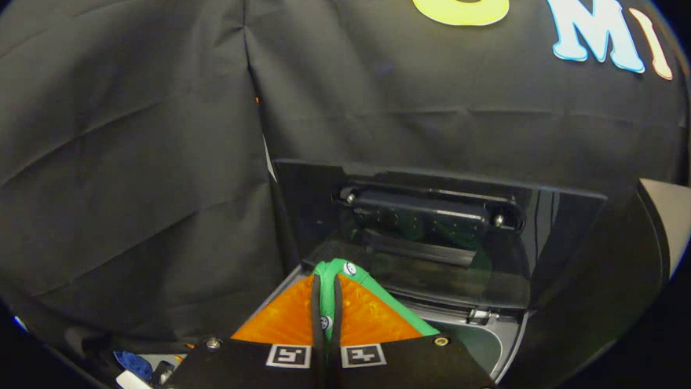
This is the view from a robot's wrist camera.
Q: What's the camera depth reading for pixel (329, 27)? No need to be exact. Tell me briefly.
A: I'd say 23 inches.
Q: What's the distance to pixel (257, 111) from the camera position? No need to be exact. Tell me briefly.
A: About 28 inches from the camera.
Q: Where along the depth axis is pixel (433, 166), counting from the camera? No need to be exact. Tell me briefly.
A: It's 29 inches away.
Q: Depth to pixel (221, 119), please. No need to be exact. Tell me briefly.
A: It's about 25 inches away.
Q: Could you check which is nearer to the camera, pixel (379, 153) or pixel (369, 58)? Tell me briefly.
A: I'd say pixel (369, 58).
